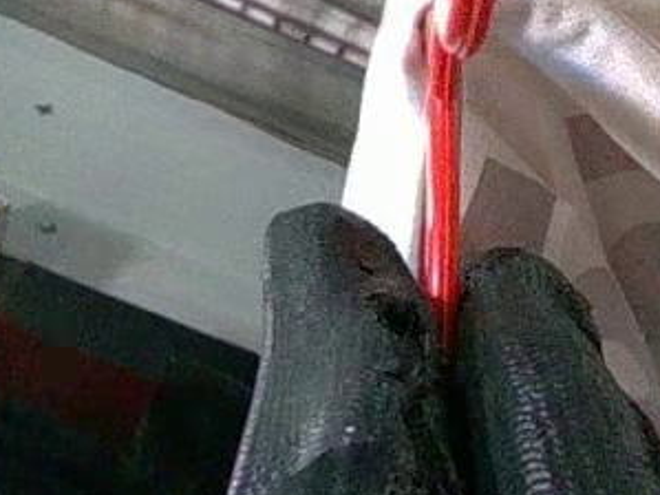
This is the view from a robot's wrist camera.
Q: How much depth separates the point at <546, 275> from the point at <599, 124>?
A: approximately 45 millimetres
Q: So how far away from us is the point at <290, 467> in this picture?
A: approximately 63 millimetres
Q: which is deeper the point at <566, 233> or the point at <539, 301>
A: the point at <566, 233>
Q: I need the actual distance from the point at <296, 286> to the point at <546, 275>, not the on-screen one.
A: approximately 24 millimetres
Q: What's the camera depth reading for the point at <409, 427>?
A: approximately 63 millimetres
